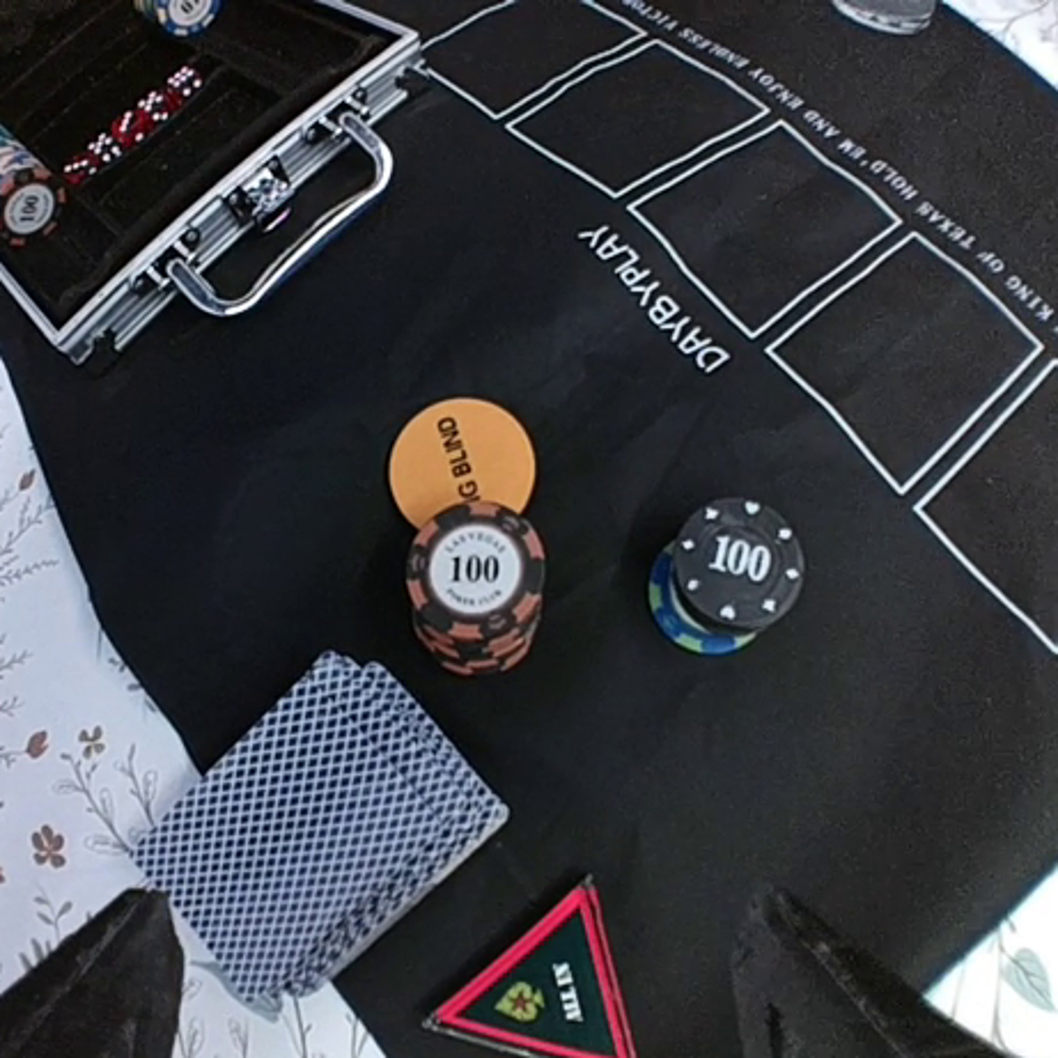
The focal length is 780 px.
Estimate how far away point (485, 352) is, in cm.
27.1
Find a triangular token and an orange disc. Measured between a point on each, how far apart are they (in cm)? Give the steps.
Triangular token: pixel (545, 1004), depth ~ 20.7 cm
Orange disc: pixel (464, 448), depth ~ 25.9 cm
Offset in the image plane ~ 17.2 cm
Depth offset = 25.9 - 20.7 = 5.2 cm
Straight-line distance = sqrt(offset in the image plane**2 + depth offset**2) = sqrt(17.2**2 + 5.2**2) = 18.0 cm
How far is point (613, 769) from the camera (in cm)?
22.8
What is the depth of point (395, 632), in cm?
25.0
